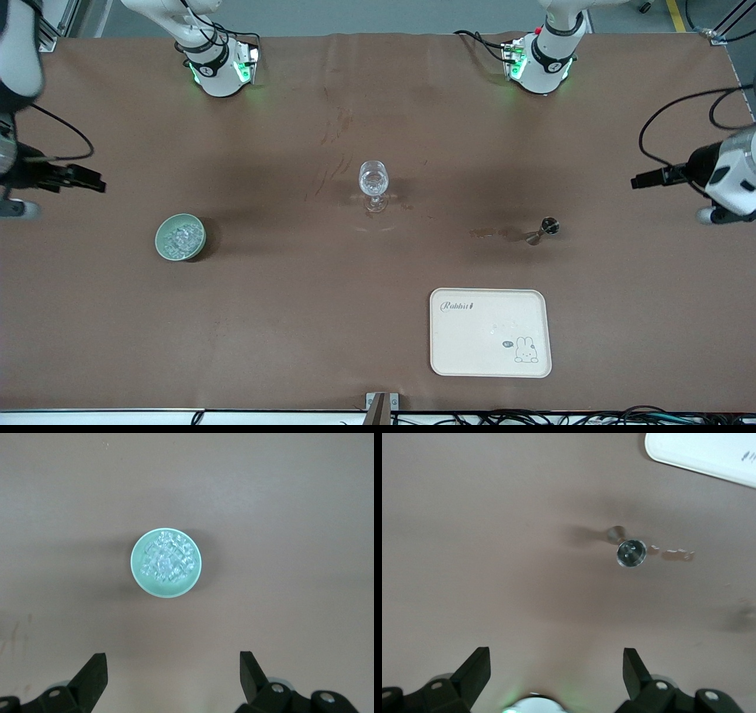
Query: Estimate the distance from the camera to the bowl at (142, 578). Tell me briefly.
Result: Close to 448 millimeters.
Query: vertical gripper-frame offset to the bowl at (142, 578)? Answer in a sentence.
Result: Shift 16 millimeters up to line up.
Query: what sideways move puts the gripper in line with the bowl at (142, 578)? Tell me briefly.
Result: Roughly 78 millimeters to the left.
